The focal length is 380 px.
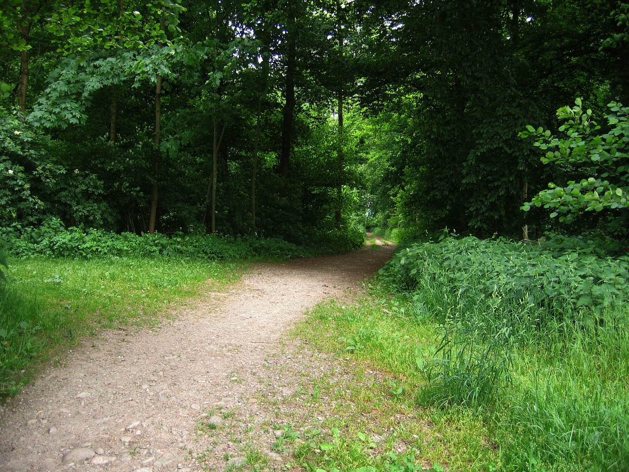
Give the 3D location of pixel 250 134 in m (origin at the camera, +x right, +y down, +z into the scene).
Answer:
(-2.67, -4.23, 15.98)

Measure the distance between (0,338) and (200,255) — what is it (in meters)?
6.91

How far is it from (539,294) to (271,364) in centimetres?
346

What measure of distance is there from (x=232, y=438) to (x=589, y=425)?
2.47 m

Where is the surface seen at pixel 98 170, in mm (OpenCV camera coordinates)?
(-6039, -1834, 10664)

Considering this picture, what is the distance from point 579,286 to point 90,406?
17.5 feet

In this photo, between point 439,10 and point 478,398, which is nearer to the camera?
point 478,398

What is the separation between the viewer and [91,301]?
573cm

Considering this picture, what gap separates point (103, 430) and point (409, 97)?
17.2 metres

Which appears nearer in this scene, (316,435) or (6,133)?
(316,435)

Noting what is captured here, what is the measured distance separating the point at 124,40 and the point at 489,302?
5.70 m

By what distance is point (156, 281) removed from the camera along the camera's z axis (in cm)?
734

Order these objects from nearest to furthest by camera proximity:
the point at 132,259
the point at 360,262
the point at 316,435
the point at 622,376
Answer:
the point at 316,435 → the point at 622,376 → the point at 132,259 → the point at 360,262

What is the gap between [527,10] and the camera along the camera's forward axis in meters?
9.58

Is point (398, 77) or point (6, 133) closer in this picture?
point (6, 133)

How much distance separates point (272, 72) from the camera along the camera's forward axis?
14.1m

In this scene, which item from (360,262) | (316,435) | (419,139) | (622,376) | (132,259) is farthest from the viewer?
(360,262)

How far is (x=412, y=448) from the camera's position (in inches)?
106

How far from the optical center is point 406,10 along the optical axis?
37.5ft

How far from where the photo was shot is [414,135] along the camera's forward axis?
11.2 meters

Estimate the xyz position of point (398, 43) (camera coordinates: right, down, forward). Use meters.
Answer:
(2.99, -6.84, 13.53)

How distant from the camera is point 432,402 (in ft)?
10.7

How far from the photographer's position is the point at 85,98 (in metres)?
9.81
